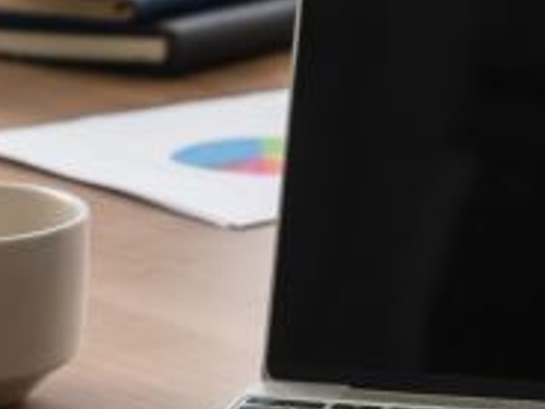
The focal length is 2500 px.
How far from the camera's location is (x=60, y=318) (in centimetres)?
93

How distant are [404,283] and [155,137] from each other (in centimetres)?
48

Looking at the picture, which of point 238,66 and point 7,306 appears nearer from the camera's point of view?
point 7,306

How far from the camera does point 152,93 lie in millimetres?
1507

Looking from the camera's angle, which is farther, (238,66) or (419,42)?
(238,66)

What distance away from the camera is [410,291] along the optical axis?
2.98ft

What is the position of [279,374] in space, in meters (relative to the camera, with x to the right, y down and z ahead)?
(0.00, 0.06, 0.92)

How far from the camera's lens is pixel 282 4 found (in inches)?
62.9

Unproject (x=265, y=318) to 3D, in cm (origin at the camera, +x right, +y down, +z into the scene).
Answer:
(0, 5, 99)

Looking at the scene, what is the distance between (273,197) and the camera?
1.24 m

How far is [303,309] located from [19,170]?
1.39 feet

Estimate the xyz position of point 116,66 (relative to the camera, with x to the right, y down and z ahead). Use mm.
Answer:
(-98, -87, 1567)

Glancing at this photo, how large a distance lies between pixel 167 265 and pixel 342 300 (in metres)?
0.23

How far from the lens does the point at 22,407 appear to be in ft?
3.08

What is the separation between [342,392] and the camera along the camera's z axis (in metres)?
0.90

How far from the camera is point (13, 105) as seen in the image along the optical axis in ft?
4.84

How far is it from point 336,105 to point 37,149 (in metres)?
0.44

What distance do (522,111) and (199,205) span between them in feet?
1.09

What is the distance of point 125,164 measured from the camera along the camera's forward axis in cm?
131

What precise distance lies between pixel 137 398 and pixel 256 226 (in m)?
0.26
